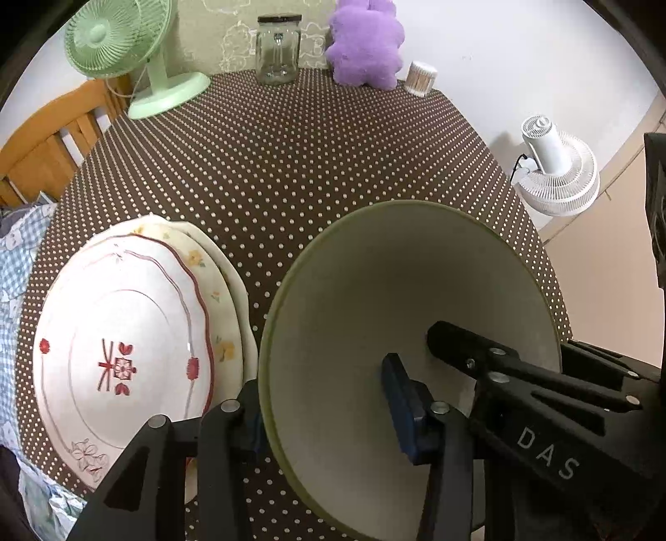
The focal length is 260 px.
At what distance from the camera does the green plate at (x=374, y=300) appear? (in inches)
4.2 inches.
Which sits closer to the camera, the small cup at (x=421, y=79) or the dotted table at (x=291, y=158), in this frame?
The dotted table.
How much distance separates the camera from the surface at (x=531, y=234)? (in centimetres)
27.5 centimetres.
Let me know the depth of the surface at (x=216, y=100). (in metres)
0.297 metres.
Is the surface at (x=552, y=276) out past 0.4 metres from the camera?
No.
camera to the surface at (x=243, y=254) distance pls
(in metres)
0.203 metres.
